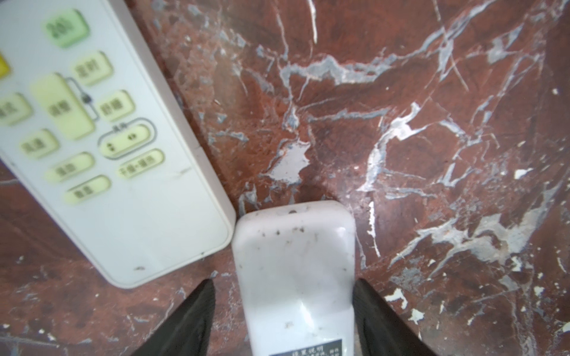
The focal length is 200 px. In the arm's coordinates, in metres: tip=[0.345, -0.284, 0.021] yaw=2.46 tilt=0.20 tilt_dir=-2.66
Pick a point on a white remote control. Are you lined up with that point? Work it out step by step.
White remote control: pixel (296, 278)
Spot straight below the gripper: (282, 292)
Error right in the picture ≈ 0.006 m
Error up in the picture ≈ 0.013 m
Picture right, in the arm's axes = (cos(yaw), sin(yaw)) = (cos(2.46), sin(2.46)) = (-0.777, 0.630)
Picture up, in the arm's axes = (-sin(yaw), cos(yaw)) = (-0.630, -0.777)
Move = error right * picture right + error up * picture up = 0.006 * (-0.777, 0.630) + 0.013 * (-0.630, -0.777) = (-0.013, -0.006) m
New position = tip + move = (0.345, -0.284) + (-0.013, -0.006) = (0.332, -0.290) m
Distance to move = sqrt((-0.013)^2 + (-0.006)^2) = 0.014 m
Lined up (within 0.02 m)? 0.014 < 0.02, so yes
